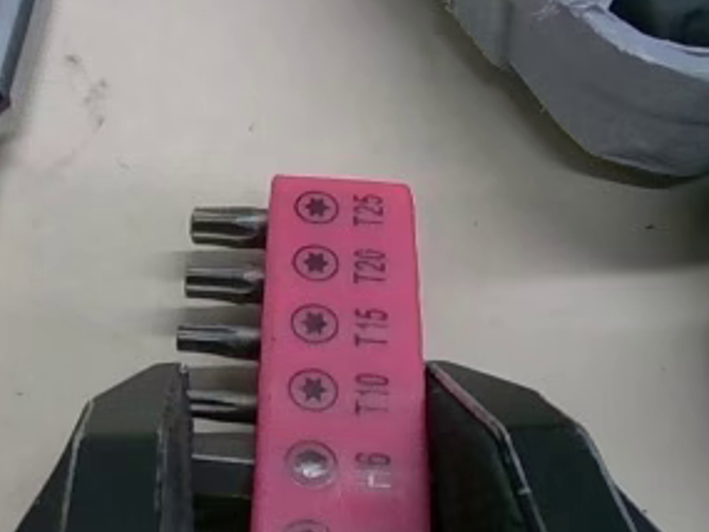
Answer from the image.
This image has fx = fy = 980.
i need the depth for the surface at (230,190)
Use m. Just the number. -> 0.12
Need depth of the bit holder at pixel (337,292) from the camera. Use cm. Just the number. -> 10
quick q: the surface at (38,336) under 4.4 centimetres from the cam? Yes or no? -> No
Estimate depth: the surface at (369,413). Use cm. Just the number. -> 9
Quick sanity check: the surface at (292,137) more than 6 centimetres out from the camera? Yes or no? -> Yes
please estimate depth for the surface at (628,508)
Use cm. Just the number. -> 7
